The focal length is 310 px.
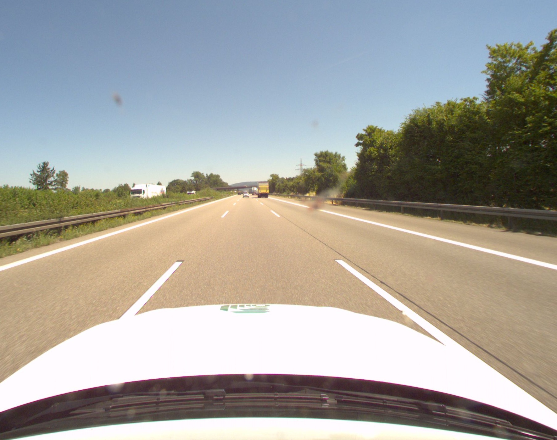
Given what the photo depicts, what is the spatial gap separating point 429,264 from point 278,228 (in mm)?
6591

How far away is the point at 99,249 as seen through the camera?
799cm

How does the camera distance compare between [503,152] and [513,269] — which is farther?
[503,152]

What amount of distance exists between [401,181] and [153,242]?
2131 cm

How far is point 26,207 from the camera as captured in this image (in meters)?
10.2

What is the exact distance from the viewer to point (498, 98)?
16.0m

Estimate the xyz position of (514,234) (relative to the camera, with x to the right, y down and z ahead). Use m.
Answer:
(7.40, 0.39, 10.91)

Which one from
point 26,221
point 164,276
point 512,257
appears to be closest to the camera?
point 164,276

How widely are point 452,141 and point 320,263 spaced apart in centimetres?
1730

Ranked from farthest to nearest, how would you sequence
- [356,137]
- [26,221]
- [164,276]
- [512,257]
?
[356,137] → [26,221] → [512,257] → [164,276]

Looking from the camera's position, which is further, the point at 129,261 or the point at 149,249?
the point at 149,249

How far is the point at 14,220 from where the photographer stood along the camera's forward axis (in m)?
7.97

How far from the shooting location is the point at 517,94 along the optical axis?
15022 millimetres

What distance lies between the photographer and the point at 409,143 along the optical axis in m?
23.8

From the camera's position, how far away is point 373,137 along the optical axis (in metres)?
29.3

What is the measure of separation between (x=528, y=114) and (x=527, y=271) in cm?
1248

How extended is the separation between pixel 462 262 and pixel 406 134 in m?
19.5

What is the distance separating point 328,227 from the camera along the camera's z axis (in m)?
13.0

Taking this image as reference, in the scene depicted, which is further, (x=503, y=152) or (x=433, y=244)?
(x=503, y=152)

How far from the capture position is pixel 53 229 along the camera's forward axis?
9950 millimetres

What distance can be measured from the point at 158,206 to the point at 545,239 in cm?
2050

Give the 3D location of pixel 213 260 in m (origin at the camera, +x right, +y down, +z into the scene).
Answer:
(-1.51, 0.88, 6.86)

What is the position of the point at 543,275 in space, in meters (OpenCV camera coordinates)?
(4.45, 0.88, 5.97)
